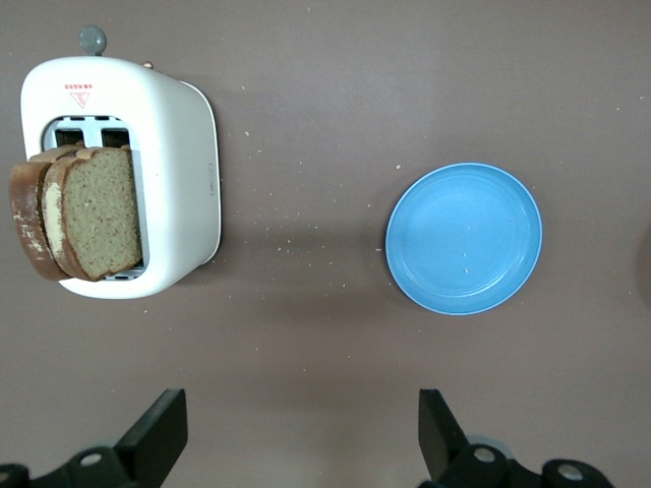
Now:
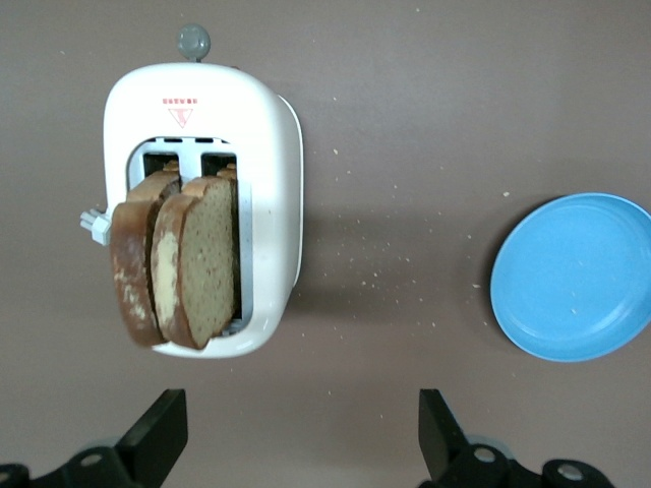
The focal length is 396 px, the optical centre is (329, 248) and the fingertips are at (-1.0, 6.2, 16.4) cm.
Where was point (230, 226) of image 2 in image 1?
[128, 188]
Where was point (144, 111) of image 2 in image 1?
[51, 94]
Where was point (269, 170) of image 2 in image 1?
[154, 141]
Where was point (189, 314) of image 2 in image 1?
[77, 248]
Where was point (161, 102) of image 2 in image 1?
[63, 87]
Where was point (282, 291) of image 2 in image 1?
[179, 242]
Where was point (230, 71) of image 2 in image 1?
[120, 62]
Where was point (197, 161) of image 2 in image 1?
[98, 135]
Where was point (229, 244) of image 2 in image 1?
[128, 202]
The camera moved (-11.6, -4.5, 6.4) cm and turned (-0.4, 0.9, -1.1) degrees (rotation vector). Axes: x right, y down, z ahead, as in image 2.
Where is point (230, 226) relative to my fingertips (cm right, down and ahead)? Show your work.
Match in image 1: (128, 188)
Lens distortion: small
With the camera's turn undone = (128, 188) rotated by (0.4, -0.9, 1.1) degrees = (121, 181)
Parallax in x = 121 - 230 = -109 px
Pixels from centre = 121 - 329 = -208 px
Depth = (focal length · move right - pixels from centre · move ahead) / parallax = (396 · (-11.6) - (-208) · 6.4) / (-109) = (-4593.6 - (-1331.2)) / (-109) = -3262.4 / (-109) = 29.9 cm
Right of the camera = (x - centre x) · depth / focal length = (230 - 329) · 29.9 / 396 = -7.5 cm
Down from the camera = (y - centre y) · depth / focal length = (226 - 248) · 29.9 / 396 = -1.7 cm
Offset = (right, down, depth) - fingertips = (-7.5, -1.7, 29.9) - (-1.0, 6.2, 16.4) = (-6.5, -7.9, 13.5) cm
If I closed now, would that point be between the fingertips? no
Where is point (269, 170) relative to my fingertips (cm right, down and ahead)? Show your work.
Match in image 1: (154, 141)
Lens distortion: small
With the camera's turn undone = (154, 141) rotated by (0.4, -0.9, 1.1) degrees = (148, 134)
Parallax in x = 148 - 269 = -121 px
Pixels from centre = 148 - 329 = -181 px
Depth = (focal length · move right - pixels from centre · move ahead) / parallax = (396 · (-11.6) - (-181) · 6.4) / (-121) = (-4593.6 - (-1158.4)) / (-121) = -3435.2 / (-121) = 28.4 cm
Right of the camera = (x - centre x) · depth / focal length = (269 - 329) · 28.4 / 396 = -4.3 cm
Down from the camera = (y - centre y) · depth / focal length = (170 - 248) · 28.4 / 396 = -5.6 cm
Offset = (right, down, depth) - fingertips = (-4.3, -5.6, 28.4) - (-1.0, 6.2, 16.4) = (-3.3, -11.8, 12.0) cm
If I closed now, would that point be between the fingertips? no
